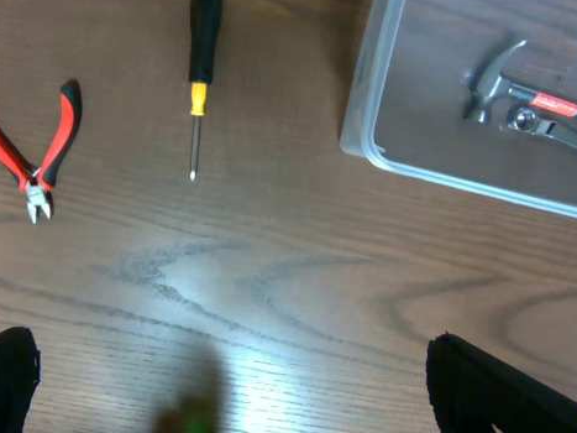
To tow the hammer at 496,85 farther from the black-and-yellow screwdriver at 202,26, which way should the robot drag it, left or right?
right
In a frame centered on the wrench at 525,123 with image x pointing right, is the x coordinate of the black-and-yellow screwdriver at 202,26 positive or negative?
negative
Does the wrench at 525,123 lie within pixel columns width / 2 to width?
yes
